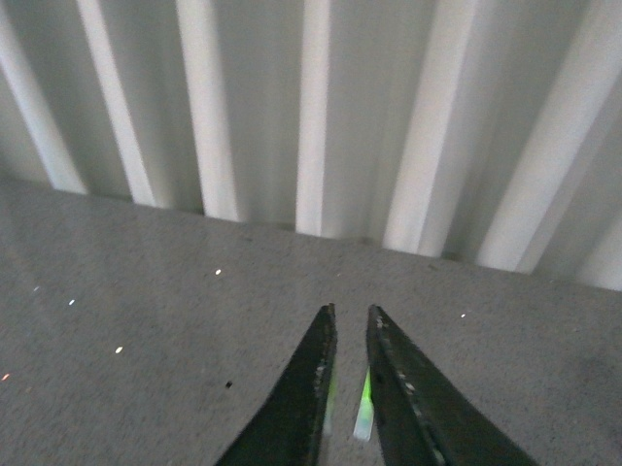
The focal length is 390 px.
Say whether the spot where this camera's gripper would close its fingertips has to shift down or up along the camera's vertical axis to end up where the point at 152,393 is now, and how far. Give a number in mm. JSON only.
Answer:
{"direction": "down", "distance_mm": 133}

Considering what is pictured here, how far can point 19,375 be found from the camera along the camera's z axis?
1.290ft

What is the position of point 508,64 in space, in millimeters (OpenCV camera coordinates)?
(223, -197, 433)

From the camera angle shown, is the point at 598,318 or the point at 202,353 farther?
the point at 598,318

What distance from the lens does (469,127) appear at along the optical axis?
468 mm

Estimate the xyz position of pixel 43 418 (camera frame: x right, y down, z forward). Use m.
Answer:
(-0.249, 0.168, 0.357)

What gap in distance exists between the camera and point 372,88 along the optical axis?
48.7cm

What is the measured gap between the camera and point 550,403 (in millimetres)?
394

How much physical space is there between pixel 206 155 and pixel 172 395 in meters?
0.34

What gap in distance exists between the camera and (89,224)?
24.52 inches

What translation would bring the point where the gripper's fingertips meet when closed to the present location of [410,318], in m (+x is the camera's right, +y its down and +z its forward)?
(0.116, 0.079, 0.382)

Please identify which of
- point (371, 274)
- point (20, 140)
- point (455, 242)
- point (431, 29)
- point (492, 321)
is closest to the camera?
point (431, 29)

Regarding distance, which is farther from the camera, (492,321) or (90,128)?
(90,128)

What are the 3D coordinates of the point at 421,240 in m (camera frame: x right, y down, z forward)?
(0.163, 0.002, 0.570)

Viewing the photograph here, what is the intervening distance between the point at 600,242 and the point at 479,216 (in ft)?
0.57

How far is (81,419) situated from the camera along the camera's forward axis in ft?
1.17

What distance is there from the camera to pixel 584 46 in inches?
15.51

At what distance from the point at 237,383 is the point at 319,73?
1.179 ft

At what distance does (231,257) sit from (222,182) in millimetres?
121

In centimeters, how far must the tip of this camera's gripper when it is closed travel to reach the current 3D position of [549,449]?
37.4

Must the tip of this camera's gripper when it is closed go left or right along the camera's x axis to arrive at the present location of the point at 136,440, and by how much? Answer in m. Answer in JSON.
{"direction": "left", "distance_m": 0.165}

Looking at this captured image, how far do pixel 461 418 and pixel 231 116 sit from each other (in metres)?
0.53

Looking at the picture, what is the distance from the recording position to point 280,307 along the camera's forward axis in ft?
1.61

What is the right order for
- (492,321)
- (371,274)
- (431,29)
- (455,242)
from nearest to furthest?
1. (431,29)
2. (492,321)
3. (371,274)
4. (455,242)

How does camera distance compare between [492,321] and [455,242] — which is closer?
[492,321]

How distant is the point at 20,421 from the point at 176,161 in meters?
0.41

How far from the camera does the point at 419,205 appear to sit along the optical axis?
1.752 feet
